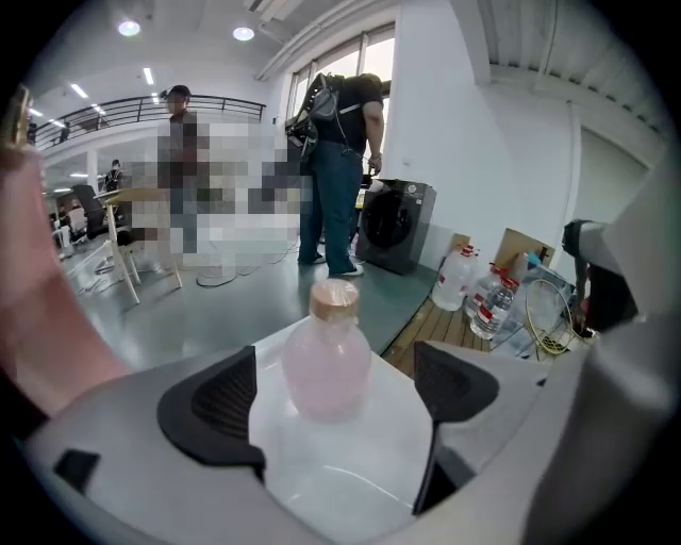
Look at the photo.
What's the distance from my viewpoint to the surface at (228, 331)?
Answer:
Approximately 717 millimeters.
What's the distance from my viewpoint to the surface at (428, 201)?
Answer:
Approximately 1303 millimeters.
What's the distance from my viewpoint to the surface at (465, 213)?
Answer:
Approximately 1495 millimeters.
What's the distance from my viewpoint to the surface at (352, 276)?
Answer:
Approximately 1413 millimeters.
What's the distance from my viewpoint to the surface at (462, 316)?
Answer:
Approximately 1191 millimeters.
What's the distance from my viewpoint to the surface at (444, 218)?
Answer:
Approximately 1674 millimeters.
